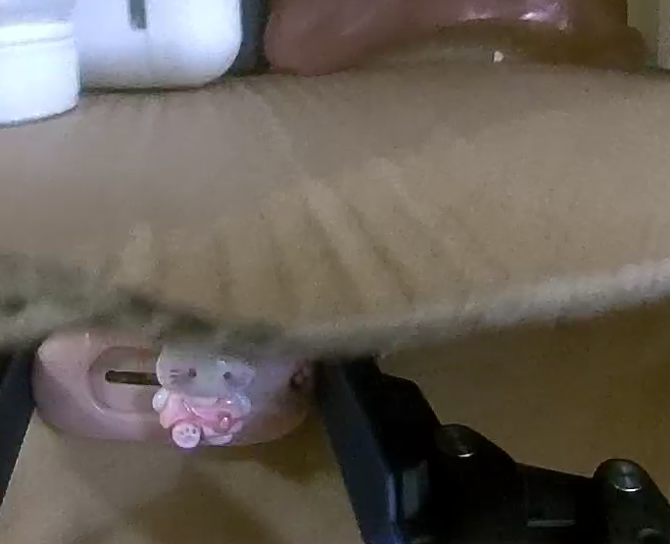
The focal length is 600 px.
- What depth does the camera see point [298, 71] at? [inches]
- 4.5 inches
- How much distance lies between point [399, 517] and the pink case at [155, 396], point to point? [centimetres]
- 4.9 centimetres
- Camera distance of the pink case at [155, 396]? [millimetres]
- 104 millimetres
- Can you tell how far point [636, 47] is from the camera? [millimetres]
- 138 millimetres
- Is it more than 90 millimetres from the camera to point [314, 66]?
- Yes
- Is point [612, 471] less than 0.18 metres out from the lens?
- Yes
